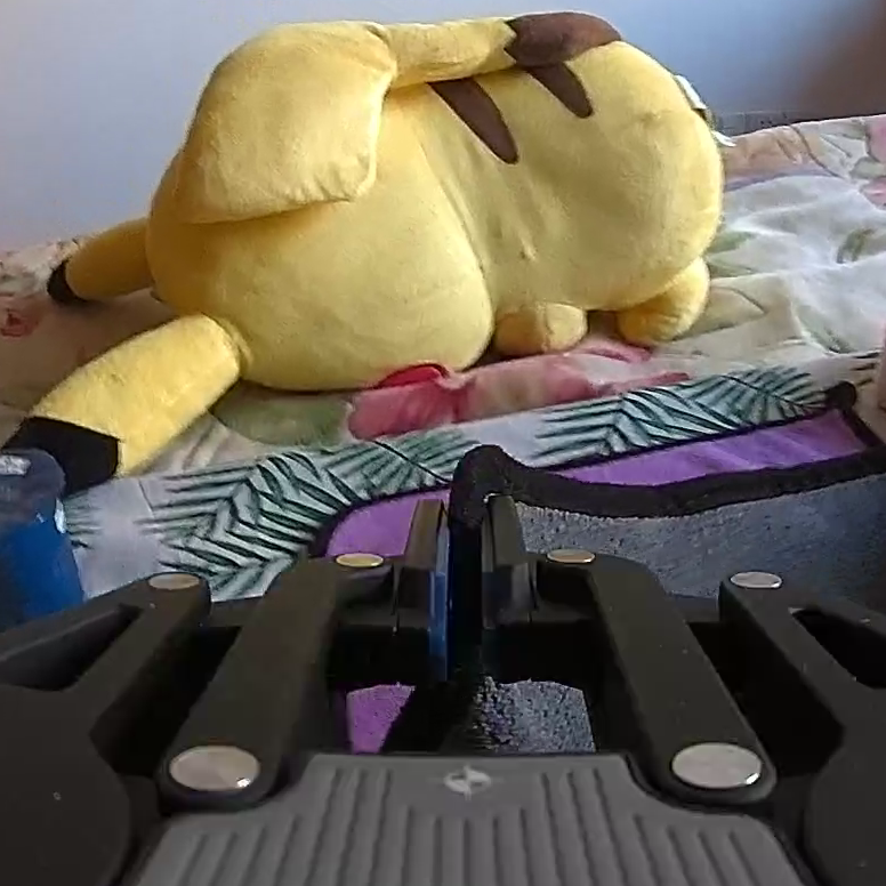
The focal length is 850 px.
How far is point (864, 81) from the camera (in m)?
1.681
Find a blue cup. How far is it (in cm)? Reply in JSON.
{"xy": [2, 542], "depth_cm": 28.7}
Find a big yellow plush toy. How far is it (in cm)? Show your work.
Position in the image: (441, 206)
Edges: (299, 24), (384, 377)
Span in pixels = √((384 − 299)² + (377 − 24)²) = 363 px
True span ≈ 22.6 cm
Depth = focal length × true span ÷ span in pixels = 850 × 22.6 ÷ 363 = 52.9 cm
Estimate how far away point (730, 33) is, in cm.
159.0
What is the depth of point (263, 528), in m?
0.387
